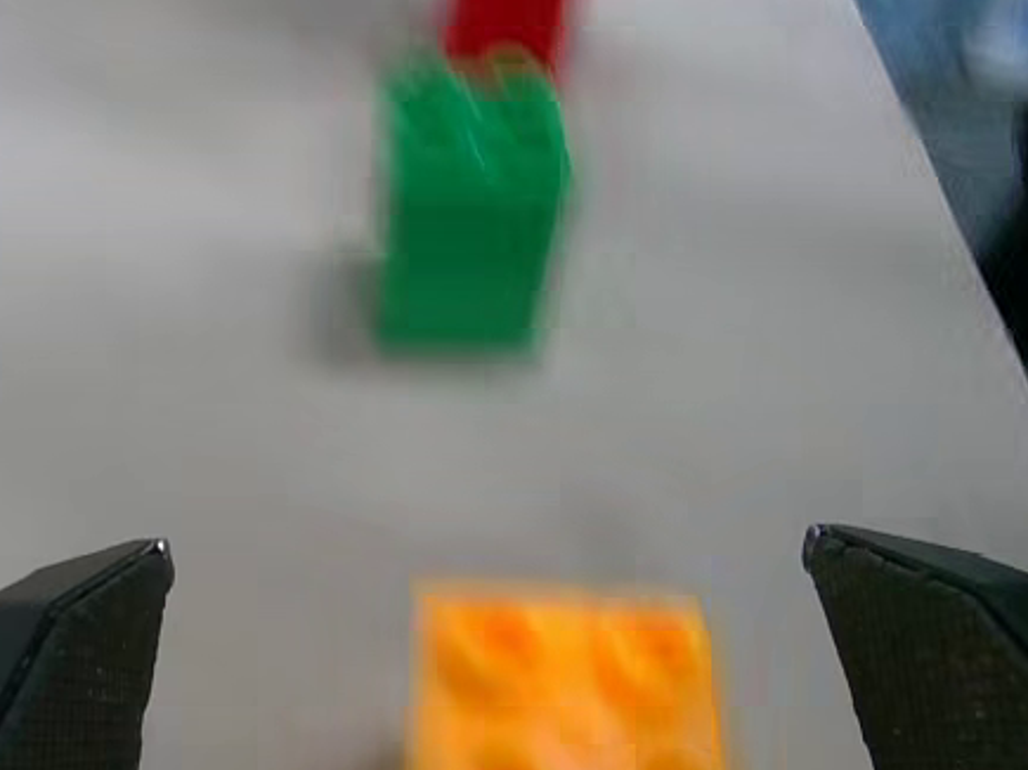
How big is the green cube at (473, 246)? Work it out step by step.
Real size ≈ 4.4 cm
Opposite edges: (470, 349), (479, 73)
Apparent size = sqrt((479 - 470)^2 + (349 - 73)^2) = 276 px
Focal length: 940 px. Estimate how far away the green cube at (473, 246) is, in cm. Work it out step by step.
Distance from the camera = focal length * real size / apparent size = 940 * 4.4 / 276 = 15.0 cm
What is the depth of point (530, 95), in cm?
14.9
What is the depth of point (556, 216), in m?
0.14
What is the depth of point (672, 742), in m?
0.09
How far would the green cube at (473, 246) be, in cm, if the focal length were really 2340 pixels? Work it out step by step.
Distance from the camera = focal length * real size / apparent size = 2340 * 4.4 / 276 = 37.3 cm
